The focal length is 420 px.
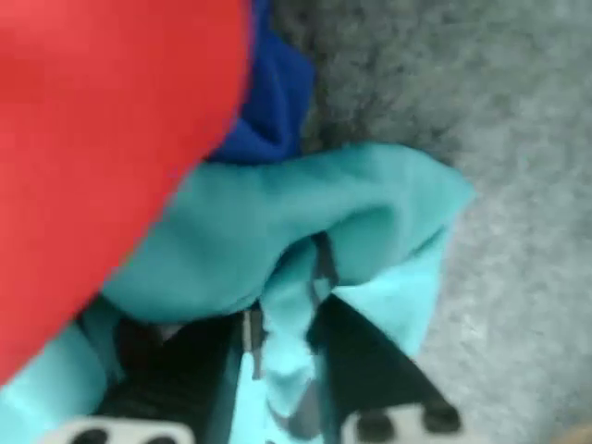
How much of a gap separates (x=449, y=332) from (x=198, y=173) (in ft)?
0.383

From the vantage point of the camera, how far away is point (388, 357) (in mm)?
95

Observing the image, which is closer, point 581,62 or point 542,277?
point 581,62

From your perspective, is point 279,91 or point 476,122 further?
point 476,122

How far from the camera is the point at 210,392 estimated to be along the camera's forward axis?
8.4cm

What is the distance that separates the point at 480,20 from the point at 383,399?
92mm

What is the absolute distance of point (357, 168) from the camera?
0.089 metres

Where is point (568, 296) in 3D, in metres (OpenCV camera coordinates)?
(0.098, 0.026, 0.149)

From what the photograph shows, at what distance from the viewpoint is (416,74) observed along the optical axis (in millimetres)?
108

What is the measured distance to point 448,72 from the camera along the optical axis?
10.9cm

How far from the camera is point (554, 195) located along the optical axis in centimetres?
12.9

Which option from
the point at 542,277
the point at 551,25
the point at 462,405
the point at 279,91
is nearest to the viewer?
the point at 279,91

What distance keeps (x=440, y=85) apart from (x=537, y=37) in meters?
0.027

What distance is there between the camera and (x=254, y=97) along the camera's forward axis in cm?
8.3

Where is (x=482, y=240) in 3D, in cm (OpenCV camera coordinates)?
(6.0, 0.6, 13.4)

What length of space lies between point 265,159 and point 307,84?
1.14 inches

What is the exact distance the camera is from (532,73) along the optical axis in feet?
0.365
